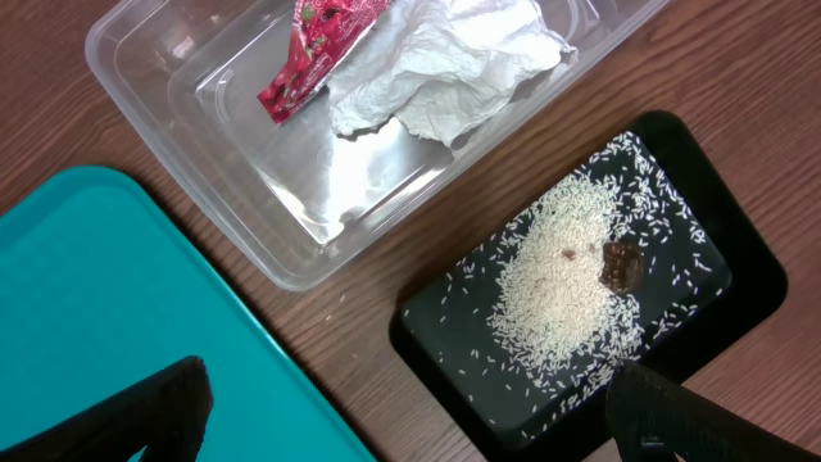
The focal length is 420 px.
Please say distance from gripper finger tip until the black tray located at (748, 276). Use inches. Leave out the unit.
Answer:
14.9
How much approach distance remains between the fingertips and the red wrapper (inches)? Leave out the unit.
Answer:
9.7
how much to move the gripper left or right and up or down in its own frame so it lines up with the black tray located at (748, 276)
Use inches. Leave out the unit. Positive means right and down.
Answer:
11.2, 4.3
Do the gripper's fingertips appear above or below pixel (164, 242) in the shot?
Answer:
below
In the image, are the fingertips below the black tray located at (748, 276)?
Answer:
yes
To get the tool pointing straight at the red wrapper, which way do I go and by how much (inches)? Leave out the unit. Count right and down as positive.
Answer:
-2.1, -3.3
